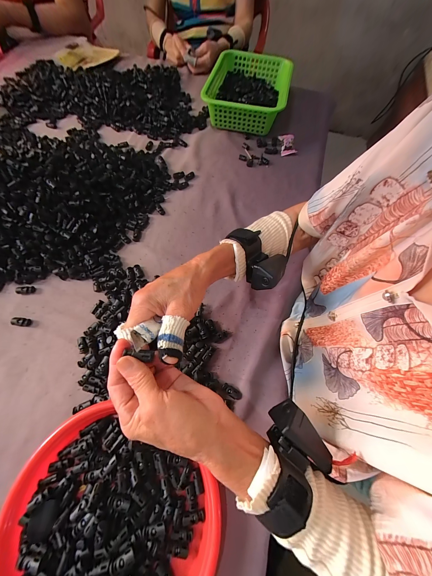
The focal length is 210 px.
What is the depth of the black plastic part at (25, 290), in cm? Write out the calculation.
Edge pixels: (15, 290), (36, 289)
True size ≈ 3.9 cm
Size in pixels = √((36 − 15)² + (290 − 289)²) = 21 px
Depth = focal length × true size / size in pixels = 210 × 3.9 / 21 = 39.0 cm
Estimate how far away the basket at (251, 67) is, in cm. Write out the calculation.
Edge pixels: (201, 90), (286, 105)
True size ≈ 25.6 cm
Size in pixels = √((286 − 201)² + (105 − 90)²) = 86 px
Depth = focal length × true size / size in pixels = 210 × 25.6 / 86 = 62.5 cm
